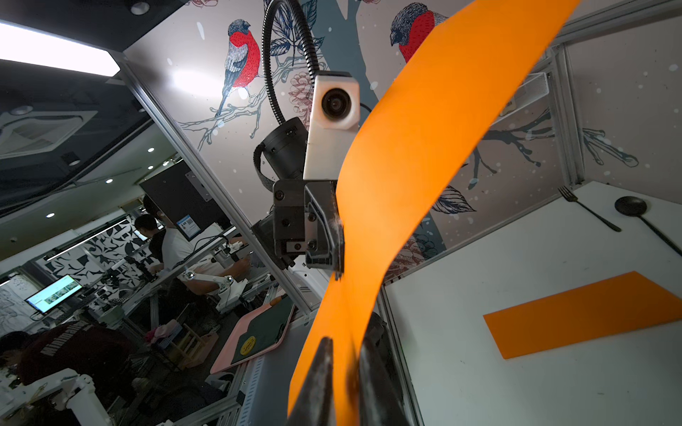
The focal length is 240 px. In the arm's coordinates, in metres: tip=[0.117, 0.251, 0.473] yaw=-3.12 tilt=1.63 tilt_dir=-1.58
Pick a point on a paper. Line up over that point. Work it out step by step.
Paper: pixel (424, 147)
Going straight down, the gripper lands at: (347, 352)
Offset right in the picture ≈ 0.053 m
Offset up in the picture ≈ 0.001 m
Picture right, in the arm's axes = (cos(yaw), sin(yaw)) = (cos(-3.12), sin(-3.12)) = (-1.000, -0.022)
Picture up, in the arm's axes = (-sin(yaw), cos(yaw)) = (0.022, -1.000)
Move = offset right × picture right + offset up × picture up = 0.053 × (-1.000, -0.022) + 0.001 × (0.022, -1.000) = (-0.053, -0.002) m
Goal = tip + move = (0.117, 0.251) + (-0.053, -0.002) = (0.064, 0.249) m
Length of the move = √((-0.053)² + (-0.002)²) = 0.053 m
Lined up before the move (within 0.02 m)? 0.053 ≥ 0.02, so no
